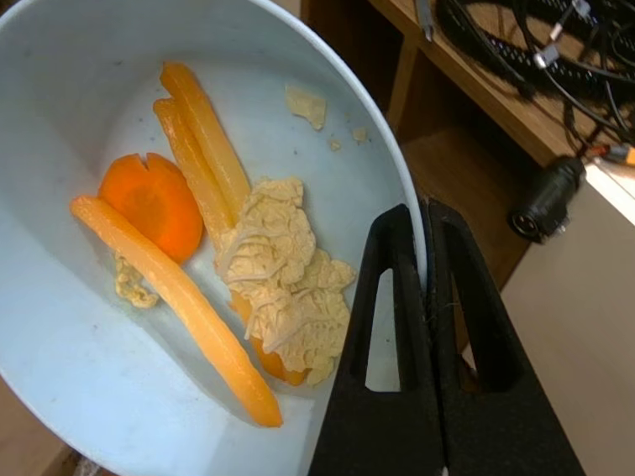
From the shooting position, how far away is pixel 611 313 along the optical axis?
0.391 metres

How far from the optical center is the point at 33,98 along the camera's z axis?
0.132 meters

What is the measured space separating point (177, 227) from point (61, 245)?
30 mm

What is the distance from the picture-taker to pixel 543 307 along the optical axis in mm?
456

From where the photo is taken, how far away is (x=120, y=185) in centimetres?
15.6

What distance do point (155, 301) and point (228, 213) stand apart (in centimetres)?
3.5

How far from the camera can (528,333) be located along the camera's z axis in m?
0.486

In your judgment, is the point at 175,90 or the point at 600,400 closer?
the point at 175,90

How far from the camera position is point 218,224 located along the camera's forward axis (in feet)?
0.505

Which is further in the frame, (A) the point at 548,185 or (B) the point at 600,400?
(B) the point at 600,400

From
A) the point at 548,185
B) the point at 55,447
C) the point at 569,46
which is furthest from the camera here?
the point at 55,447

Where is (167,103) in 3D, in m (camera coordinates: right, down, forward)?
(-0.039, -0.036, 0.150)

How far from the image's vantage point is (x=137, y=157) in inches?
6.18

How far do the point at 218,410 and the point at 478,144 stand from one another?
50.7 centimetres

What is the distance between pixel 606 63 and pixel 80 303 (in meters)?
0.415

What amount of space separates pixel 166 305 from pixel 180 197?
0.033 meters

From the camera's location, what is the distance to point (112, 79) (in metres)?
0.142

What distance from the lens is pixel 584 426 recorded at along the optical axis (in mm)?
473

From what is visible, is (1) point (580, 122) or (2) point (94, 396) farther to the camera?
(1) point (580, 122)

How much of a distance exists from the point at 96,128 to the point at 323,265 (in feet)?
0.229

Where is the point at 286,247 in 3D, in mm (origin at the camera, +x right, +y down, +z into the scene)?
(-8, 3, 151)

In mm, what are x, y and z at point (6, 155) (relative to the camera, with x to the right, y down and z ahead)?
(-72, -19, 136)

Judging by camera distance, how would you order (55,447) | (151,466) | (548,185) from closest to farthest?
(151,466)
(548,185)
(55,447)
